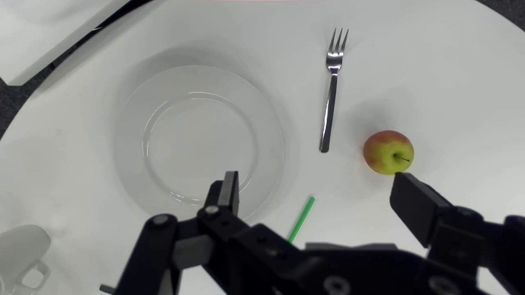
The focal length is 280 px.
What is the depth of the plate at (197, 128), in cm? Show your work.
True size ≈ 25.2 cm
Edge pixels: (114, 144), (283, 140)
Apparent size = √((283 − 114)² + (144 − 140)²) = 169 px
Depth = focal length × true size / apparent size = 280 × 25.2 / 169 = 41.8 cm
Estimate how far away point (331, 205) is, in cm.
48.2
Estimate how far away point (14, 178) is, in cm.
44.0
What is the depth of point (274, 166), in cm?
44.0
